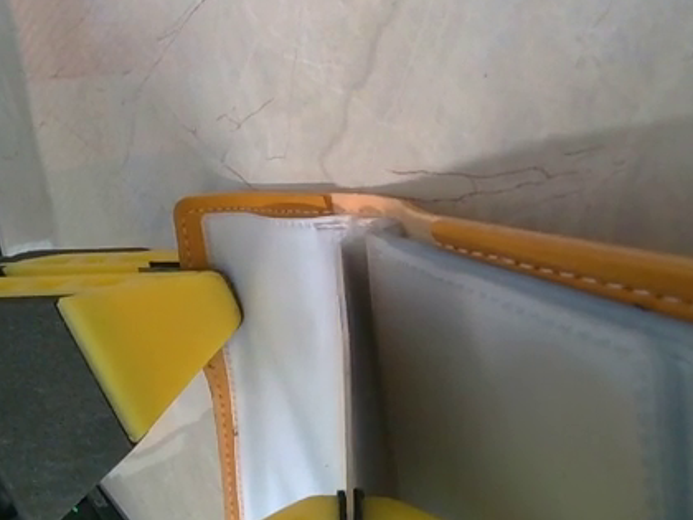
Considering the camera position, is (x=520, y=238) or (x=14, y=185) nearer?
(x=520, y=238)

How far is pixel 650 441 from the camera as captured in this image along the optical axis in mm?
68

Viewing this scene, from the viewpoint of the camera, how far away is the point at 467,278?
9.0 cm

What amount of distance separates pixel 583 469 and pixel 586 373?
0.013 meters

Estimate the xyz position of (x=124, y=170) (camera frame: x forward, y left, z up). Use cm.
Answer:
(21.9, 7.5, 3.0)

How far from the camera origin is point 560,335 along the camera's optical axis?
0.077 metres

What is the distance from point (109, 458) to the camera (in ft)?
0.444

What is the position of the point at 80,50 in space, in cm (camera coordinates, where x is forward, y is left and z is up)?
(22.4, 9.1, 7.2)

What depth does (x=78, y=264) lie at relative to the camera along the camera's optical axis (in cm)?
17.1

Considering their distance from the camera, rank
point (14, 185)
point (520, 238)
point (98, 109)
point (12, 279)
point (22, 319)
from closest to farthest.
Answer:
point (520, 238) < point (22, 319) < point (12, 279) < point (98, 109) < point (14, 185)

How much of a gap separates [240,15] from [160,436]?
0.195m

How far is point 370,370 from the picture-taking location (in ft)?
0.382

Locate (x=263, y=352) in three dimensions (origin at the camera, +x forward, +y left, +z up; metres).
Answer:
(0.155, 0.020, -0.022)

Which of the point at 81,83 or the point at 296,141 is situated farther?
the point at 81,83

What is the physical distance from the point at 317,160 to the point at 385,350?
4.0 centimetres

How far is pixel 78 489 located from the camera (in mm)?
135

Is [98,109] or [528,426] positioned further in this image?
[98,109]

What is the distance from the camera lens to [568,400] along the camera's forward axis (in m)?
0.078

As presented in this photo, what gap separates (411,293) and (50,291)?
0.083m

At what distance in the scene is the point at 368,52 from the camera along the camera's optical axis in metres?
0.108

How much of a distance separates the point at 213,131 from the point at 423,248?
7.8 cm

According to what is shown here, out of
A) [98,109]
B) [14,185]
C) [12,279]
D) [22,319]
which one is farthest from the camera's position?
[14,185]

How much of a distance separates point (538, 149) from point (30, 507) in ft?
0.409
